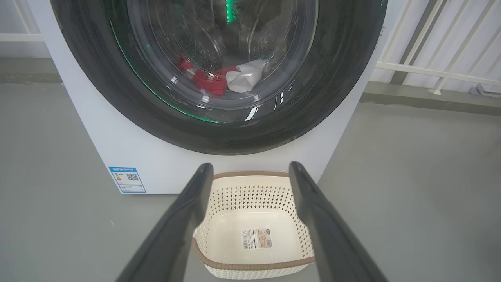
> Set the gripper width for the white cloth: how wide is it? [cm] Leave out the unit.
8.8
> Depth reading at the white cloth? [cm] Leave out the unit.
46.0
